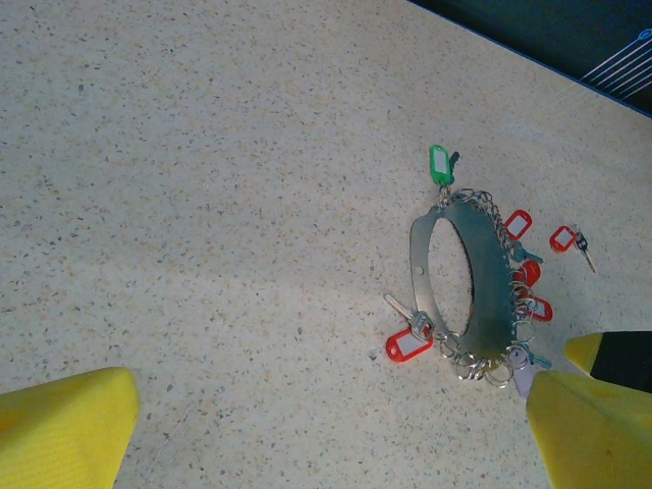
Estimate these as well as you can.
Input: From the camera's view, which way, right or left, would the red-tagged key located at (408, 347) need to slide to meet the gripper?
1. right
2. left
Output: 2
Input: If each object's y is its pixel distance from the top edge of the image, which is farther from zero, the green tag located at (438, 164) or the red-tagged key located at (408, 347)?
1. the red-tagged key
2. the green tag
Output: 1
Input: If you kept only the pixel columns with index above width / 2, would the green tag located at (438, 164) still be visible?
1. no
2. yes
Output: 2
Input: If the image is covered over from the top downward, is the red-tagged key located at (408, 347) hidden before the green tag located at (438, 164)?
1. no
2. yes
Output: 1
